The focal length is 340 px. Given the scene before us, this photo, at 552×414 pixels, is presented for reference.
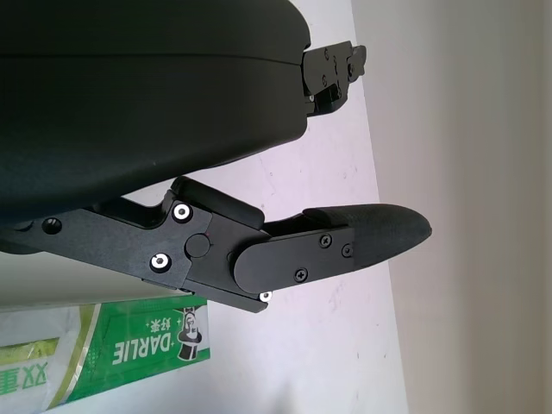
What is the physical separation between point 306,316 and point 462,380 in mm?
328

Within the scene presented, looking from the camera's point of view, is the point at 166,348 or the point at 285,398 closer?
the point at 166,348

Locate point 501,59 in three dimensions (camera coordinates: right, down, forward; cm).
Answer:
(22.6, -14.5, 33.5)

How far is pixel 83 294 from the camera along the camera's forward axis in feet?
0.407

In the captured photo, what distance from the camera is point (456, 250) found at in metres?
0.401

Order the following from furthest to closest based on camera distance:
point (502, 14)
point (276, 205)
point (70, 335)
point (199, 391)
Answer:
point (502, 14), point (276, 205), point (199, 391), point (70, 335)

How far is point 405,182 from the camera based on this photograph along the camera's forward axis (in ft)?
1.327

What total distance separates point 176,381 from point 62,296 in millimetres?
70

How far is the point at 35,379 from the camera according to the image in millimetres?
90

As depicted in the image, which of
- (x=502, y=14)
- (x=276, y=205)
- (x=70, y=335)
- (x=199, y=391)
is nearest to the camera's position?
(x=70, y=335)

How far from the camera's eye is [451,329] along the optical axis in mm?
429

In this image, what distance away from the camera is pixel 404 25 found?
1.188 ft

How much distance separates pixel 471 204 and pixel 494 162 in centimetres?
5.2

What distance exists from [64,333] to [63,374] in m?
0.011

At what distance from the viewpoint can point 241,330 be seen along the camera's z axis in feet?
0.639

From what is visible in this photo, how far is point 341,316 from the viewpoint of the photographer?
29.8 cm

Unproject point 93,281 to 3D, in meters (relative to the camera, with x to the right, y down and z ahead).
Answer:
(-0.070, 0.030, 0.129)

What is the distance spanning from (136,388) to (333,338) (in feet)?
0.593

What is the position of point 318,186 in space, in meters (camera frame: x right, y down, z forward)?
(0.036, -0.014, 0.281)

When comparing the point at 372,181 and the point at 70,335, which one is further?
the point at 372,181

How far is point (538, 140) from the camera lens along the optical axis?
13.36 inches

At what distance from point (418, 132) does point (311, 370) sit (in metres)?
0.280
